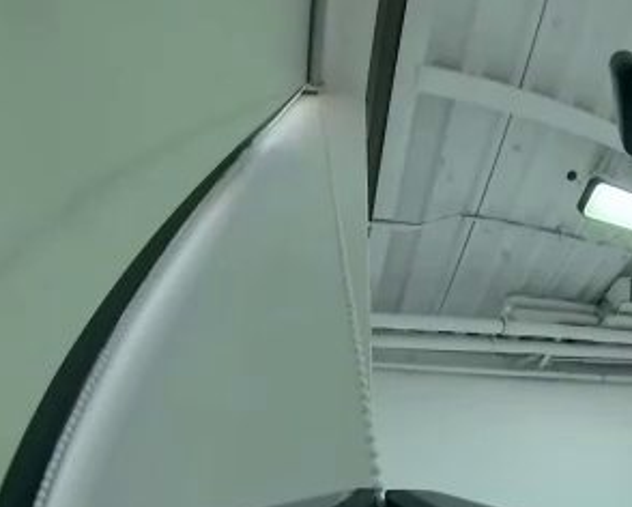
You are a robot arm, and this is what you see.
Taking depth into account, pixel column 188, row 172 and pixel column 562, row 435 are 241 cm apart.
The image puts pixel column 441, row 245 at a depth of 176 cm.
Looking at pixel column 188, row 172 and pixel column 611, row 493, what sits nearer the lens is pixel column 188, row 172.
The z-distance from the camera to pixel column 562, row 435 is 151 cm.
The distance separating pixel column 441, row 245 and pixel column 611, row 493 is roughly 196 cm.
